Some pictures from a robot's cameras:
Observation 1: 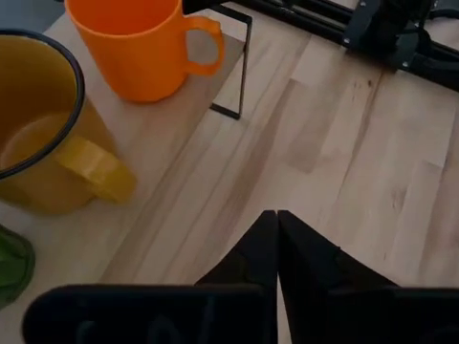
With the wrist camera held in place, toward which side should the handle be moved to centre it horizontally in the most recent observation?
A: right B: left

A

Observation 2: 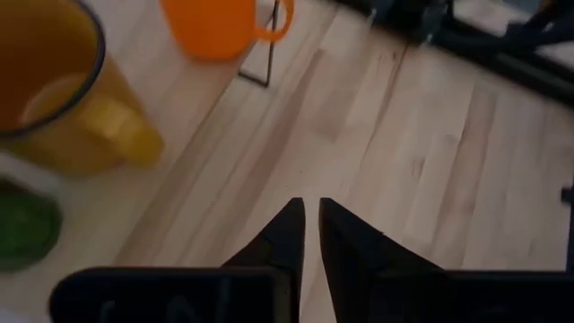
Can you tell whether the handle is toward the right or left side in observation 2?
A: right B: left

B

